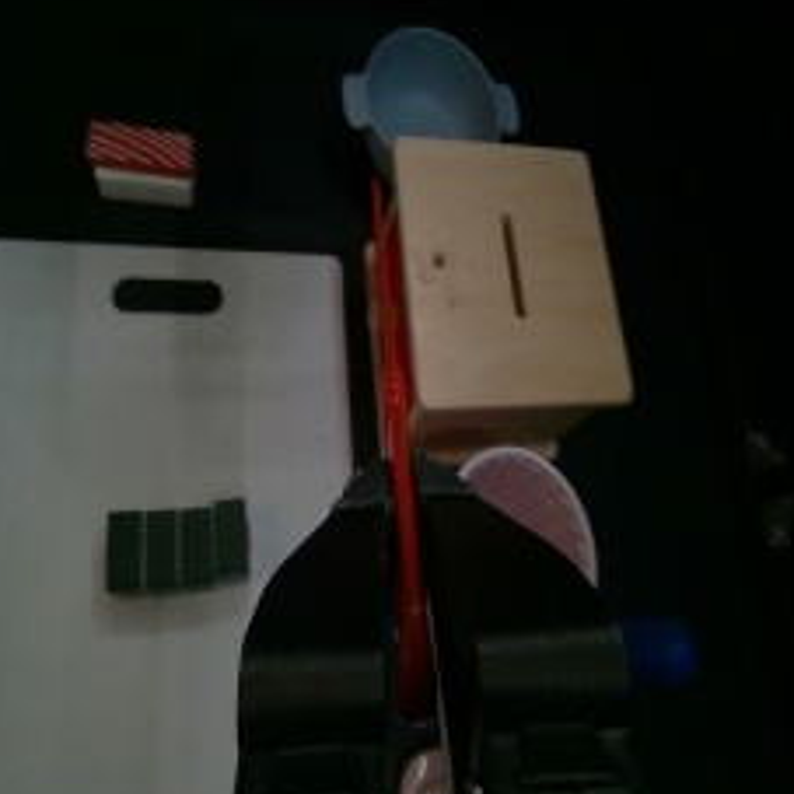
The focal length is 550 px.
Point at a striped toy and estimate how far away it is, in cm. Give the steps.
Position in the image: (141, 145)
Opposite edges: (90, 158), (195, 169)
Size in pixels = √((195 - 90)² + (169 - 158)²) = 106 px
Physical size ≈ 7.5 cm
Depth = focal length × physical size / size in pixels = 550 × 7.5 / 106 = 38.9 cm
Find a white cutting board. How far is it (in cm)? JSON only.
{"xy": [64, 463], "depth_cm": 37.6}
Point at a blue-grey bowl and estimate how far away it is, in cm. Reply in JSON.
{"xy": [431, 78], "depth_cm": 48.7}
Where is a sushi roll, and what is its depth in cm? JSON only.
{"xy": [176, 547], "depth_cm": 35.5}
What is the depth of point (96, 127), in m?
0.41
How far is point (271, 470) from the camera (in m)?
0.41
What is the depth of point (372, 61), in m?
0.45
